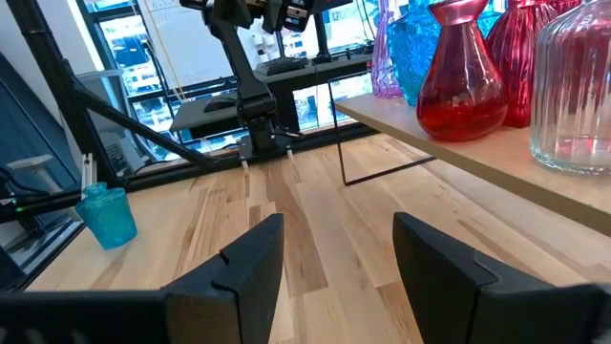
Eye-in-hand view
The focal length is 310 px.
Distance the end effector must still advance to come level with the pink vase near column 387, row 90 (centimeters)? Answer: 34.7 cm.
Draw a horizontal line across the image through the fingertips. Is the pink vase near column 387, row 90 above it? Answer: Yes.
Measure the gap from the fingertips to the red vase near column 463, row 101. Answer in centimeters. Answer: 17.1 cm.
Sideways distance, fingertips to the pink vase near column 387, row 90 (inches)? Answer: Right: 3.6 in.
